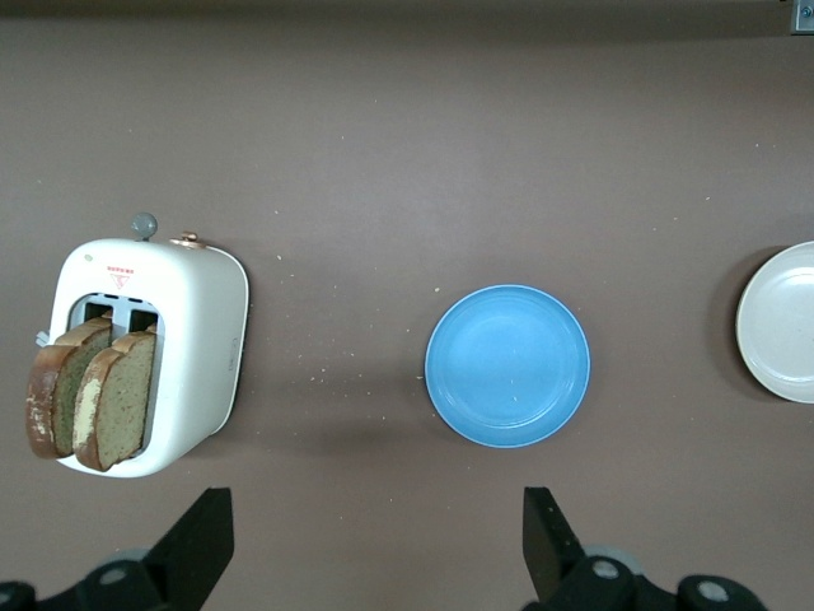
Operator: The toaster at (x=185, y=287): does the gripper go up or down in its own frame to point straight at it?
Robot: up
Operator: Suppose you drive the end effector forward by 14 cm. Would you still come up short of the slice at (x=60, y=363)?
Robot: yes
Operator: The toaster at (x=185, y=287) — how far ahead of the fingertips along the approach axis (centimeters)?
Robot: about 28.7 cm
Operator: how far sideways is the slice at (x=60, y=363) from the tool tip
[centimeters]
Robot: 26.3 cm left
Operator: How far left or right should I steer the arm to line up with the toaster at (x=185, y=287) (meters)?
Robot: 0.195 m left
